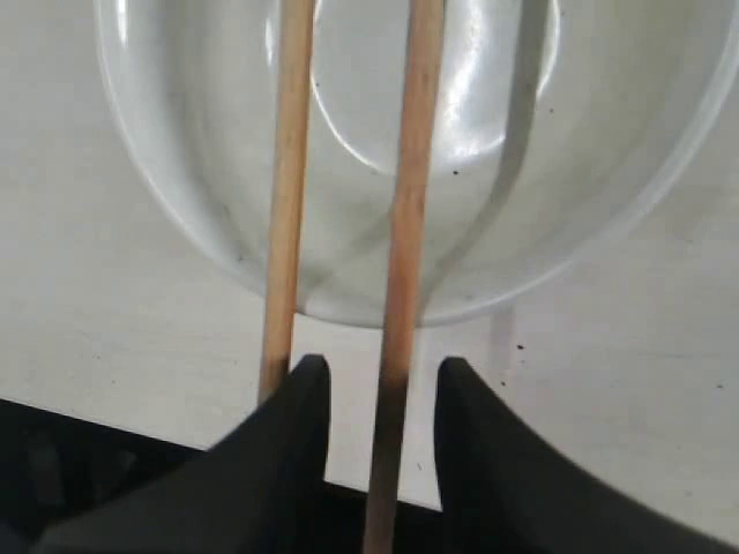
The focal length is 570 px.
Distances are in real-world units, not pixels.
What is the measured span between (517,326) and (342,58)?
90mm

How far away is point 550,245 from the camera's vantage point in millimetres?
108

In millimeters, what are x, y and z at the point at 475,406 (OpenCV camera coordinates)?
(17, 25, 93)

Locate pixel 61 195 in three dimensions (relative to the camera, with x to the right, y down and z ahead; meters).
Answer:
(-0.116, -0.022, 0.216)

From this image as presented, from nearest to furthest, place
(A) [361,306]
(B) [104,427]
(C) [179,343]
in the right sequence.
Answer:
(A) [361,306]
(C) [179,343]
(B) [104,427]

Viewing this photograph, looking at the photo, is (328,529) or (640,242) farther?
(328,529)

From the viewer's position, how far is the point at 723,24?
89mm

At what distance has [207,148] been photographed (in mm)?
144

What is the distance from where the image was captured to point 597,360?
155 mm

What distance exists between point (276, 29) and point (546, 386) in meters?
0.125

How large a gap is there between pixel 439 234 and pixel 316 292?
0.040 metres

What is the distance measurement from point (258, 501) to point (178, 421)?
165mm

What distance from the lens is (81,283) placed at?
22.0cm

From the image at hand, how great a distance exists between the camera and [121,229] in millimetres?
209

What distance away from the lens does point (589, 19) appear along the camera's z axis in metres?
0.133

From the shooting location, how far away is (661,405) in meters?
0.151

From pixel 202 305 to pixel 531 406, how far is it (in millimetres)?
114

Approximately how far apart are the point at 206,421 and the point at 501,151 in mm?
142

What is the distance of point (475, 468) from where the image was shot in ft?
0.272

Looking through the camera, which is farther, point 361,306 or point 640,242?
point 640,242

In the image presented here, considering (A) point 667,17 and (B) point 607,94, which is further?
(B) point 607,94

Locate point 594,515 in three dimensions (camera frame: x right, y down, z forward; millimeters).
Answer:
(25, 29, 63)

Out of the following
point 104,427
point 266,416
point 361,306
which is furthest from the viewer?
point 104,427
